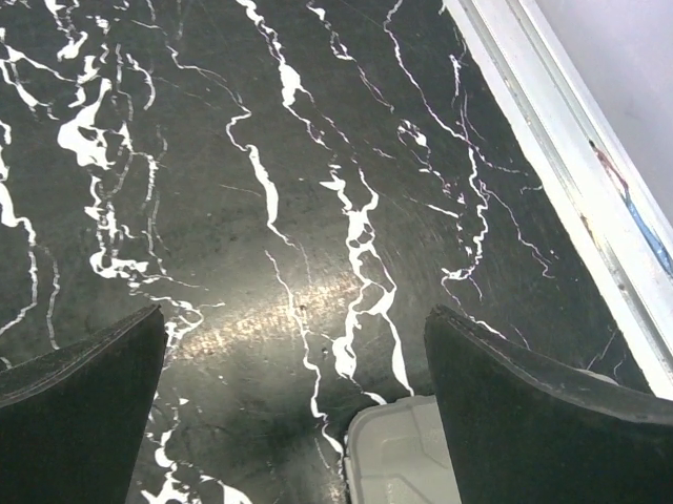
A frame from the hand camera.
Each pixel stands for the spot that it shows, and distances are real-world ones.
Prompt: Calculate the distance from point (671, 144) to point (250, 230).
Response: 10.1in

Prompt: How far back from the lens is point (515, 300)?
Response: 10.0in

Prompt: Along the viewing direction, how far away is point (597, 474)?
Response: 2.6in

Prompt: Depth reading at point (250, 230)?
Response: 9.9in

